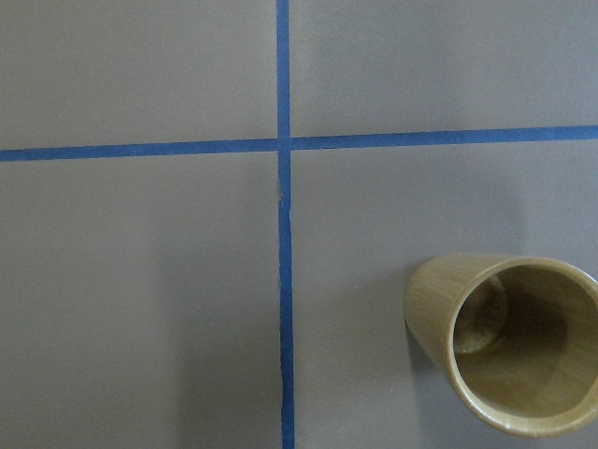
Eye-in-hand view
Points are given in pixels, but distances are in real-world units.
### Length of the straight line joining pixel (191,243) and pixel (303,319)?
Around 109 mm

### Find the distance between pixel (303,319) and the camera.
Around 341 mm

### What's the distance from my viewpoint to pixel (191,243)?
Around 350 mm

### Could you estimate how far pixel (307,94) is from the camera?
Around 346 mm

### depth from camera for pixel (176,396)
Around 347 mm

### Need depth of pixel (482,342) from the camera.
Around 318 mm

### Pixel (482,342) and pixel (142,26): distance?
Around 368 mm

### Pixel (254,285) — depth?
Around 345 mm

